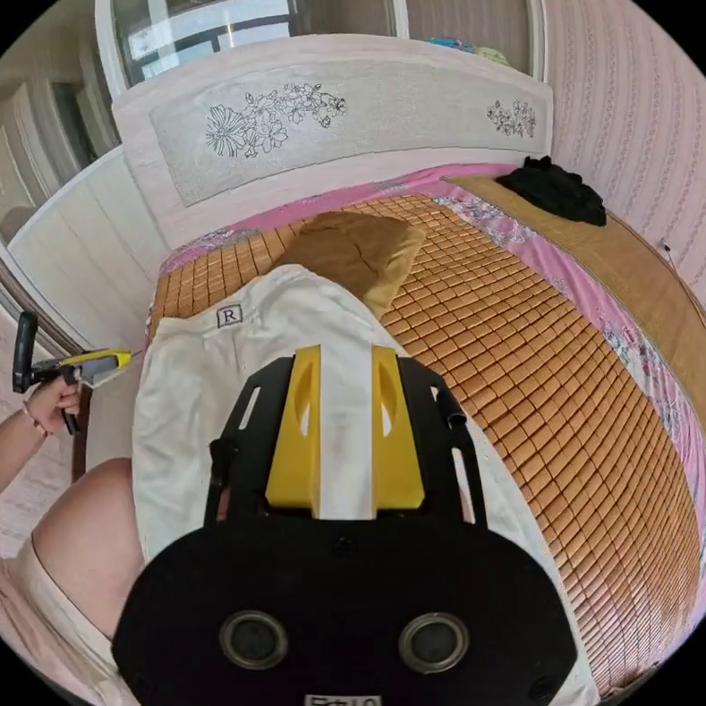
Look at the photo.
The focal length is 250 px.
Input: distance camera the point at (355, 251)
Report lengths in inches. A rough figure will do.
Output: 18 in
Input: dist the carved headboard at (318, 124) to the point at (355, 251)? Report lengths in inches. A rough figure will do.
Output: 20 in
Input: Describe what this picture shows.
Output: A black and yellow gripper is held over white pants laid out on a bed with a brown tiled mat, while a person's hand at the left holds another black and yellow device.
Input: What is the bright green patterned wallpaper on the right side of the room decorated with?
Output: The wallpaper is pink, with vertical stripes.
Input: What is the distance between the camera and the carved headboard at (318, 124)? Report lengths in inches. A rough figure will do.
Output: 22 in
